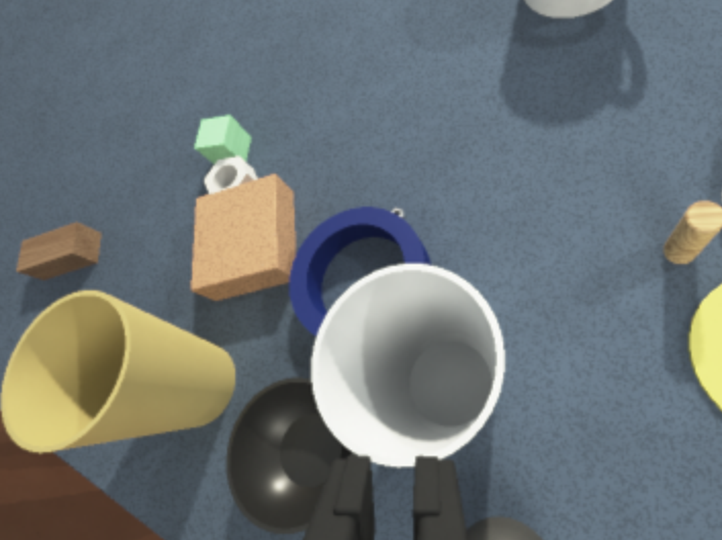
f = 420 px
Robot self-check: advance 6 centimeters in gripper direction; still short of the cup seen at (x=86, y=371)? -> Yes.
Robot, how far forward along the gripper's pointing direction is the box seen at (x=244, y=238) from your fingertips in centimetres? -> 23.3 centimeters.
For a straight-on approach to the cylinder, what lateral and vertical repositioning does the gripper need first in centimetres? -> 15.4 centimeters to the right / 4.3 centimeters up.
pointing at the roll of tape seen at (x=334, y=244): required horizontal and vertical move
Give it in centimetres. -> 6.4 centimeters to the left / 1.3 centimeters up.
What's the spacing between the jaw tips and the bowl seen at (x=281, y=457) in centimetres? -> 21.0 centimeters.
Across and up/down, how far is the box seen at (x=244, y=238) from where the TCP is pointing in centimetres? -> 13.6 centimeters to the left / 1.6 centimeters up.
Lateral shift needed to align the end effector with the cup seen at (x=86, y=371) in centimetres? -> 22.2 centimeters to the left.
